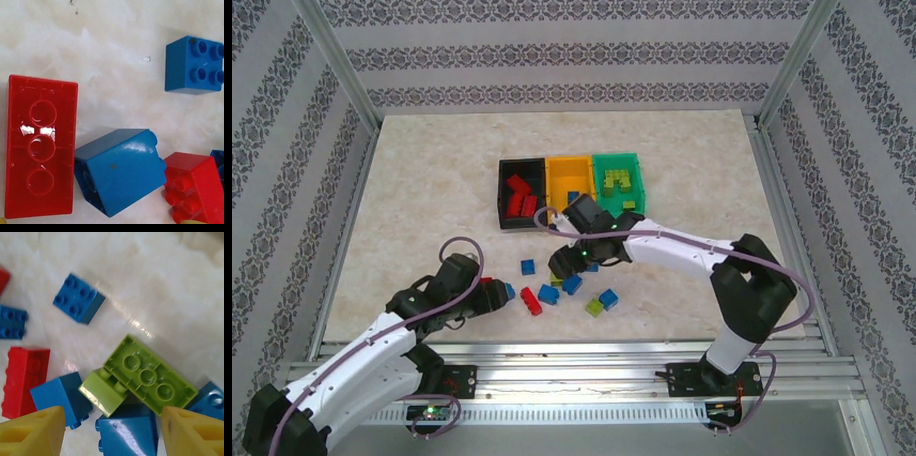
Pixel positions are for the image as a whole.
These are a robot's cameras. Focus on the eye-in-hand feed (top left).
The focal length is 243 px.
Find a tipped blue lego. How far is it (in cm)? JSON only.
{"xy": [116, 172], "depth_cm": 11.8}
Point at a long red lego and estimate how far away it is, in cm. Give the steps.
Position in the image: (40, 154)
Endpoints: (38, 215), (43, 78)
Apparent size = sqrt((43 - 38)^2 + (215 - 78)^2) = 137 px
Actual size: about 6.3 cm
Distance = focal length * actual size / apparent size = 243 * 6.3 / 137 = 11.2 cm
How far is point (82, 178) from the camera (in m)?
0.14
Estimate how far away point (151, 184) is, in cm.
12.6
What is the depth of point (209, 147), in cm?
18.4
